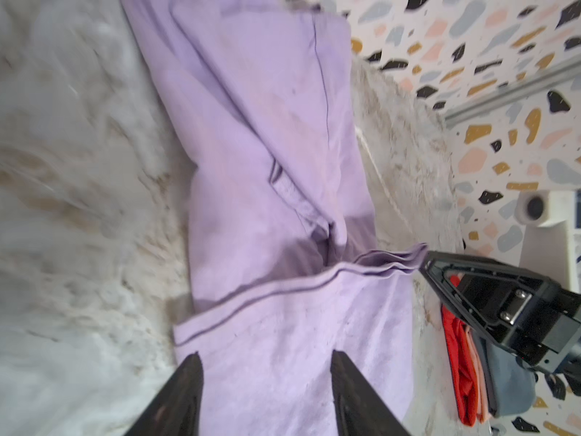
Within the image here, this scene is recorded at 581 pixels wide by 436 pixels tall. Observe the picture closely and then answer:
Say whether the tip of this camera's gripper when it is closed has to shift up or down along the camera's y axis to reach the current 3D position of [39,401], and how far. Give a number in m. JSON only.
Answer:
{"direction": "down", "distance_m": 0.022}

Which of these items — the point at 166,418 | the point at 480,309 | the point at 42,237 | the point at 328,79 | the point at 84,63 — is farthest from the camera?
the point at 328,79

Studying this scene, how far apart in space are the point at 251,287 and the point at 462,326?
45.6cm

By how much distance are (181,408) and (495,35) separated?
593 millimetres

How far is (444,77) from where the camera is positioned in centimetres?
51.2

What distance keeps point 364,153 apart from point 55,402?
0.349m

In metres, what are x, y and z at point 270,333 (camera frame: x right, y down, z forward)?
(-0.015, 0.078, 0.173)

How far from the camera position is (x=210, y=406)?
0.144 m

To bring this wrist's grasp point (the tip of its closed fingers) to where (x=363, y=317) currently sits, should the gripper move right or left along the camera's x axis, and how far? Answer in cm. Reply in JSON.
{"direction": "right", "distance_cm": 8.0}

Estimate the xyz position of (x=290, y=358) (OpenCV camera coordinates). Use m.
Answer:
(0.000, 0.098, 0.181)

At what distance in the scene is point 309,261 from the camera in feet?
0.727

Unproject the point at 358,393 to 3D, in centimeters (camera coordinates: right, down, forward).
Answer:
(1.9, 4.7, 7.1)

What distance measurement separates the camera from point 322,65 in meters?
0.266

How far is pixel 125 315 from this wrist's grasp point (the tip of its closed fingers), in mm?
87

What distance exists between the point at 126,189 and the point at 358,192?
242 millimetres

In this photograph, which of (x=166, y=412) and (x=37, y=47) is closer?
(x=166, y=412)

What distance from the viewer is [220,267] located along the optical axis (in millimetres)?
159

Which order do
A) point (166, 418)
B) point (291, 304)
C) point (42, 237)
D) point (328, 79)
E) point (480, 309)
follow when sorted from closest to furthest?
point (166, 418) → point (42, 237) → point (291, 304) → point (480, 309) → point (328, 79)

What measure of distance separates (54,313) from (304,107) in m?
0.228

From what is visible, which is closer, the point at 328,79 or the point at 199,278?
the point at 199,278

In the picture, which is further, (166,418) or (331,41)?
(331,41)

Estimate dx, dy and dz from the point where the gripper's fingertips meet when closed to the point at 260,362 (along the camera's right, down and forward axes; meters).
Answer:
(-0.012, 0.040, 0.075)

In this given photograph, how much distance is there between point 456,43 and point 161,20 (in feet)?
1.502

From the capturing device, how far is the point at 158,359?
13.2 centimetres

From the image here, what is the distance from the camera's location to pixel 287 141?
7.69 inches

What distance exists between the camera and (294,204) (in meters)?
0.212

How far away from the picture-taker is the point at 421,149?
1.612 ft
